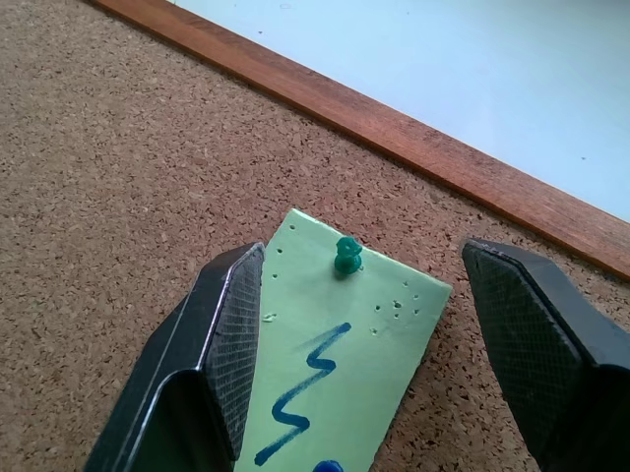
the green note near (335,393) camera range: 10 centimetres
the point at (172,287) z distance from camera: 11 centimetres
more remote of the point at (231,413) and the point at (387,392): The point at (387,392)
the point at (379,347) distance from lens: 10 centimetres
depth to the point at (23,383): 10 centimetres
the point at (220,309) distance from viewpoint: 7 centimetres
